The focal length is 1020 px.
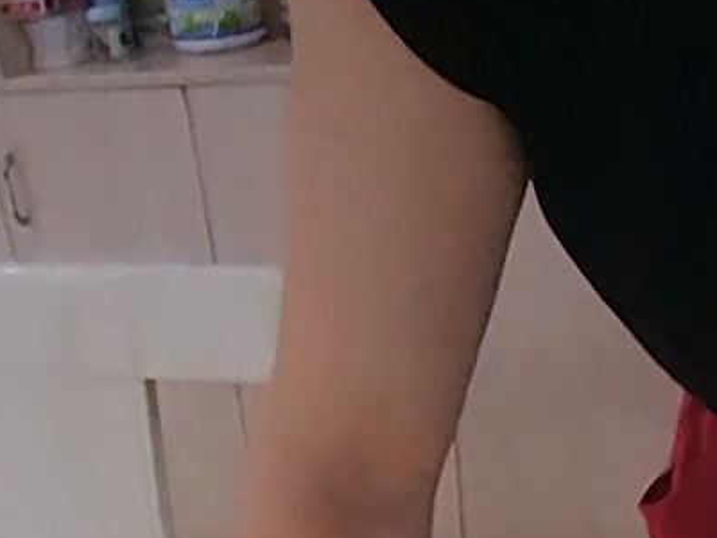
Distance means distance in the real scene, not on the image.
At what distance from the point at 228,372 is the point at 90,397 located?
89 millimetres

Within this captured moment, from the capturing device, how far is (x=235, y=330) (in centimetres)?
60.6

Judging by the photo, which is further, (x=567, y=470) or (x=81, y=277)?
(x=567, y=470)

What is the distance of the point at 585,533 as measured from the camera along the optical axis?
4.410 ft

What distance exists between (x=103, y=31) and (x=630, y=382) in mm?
922

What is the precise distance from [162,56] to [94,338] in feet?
3.498

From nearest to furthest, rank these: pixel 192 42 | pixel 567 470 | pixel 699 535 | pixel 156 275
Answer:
pixel 699 535 < pixel 156 275 < pixel 567 470 < pixel 192 42

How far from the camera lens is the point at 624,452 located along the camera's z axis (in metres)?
1.384

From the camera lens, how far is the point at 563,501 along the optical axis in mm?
1337

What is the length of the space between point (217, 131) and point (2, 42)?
34.0cm

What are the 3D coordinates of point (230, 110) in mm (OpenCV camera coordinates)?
(-189, -234, 1523)

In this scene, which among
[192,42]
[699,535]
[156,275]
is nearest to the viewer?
[699,535]

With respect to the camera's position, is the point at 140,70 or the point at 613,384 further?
the point at 140,70

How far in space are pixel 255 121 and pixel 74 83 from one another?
0.274 metres

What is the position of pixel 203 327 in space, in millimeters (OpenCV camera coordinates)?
(-92, 35, 608)

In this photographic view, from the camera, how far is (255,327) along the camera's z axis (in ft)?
1.980

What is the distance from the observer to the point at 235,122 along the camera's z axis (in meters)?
1.522

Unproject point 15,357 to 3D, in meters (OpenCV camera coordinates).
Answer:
(-0.215, 0.056, 0.640)

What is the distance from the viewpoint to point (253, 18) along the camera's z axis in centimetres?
156.1

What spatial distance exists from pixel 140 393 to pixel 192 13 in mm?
965

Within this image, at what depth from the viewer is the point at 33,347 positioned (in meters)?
0.635

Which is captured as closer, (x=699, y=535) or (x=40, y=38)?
(x=699, y=535)

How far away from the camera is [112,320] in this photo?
0.620 metres
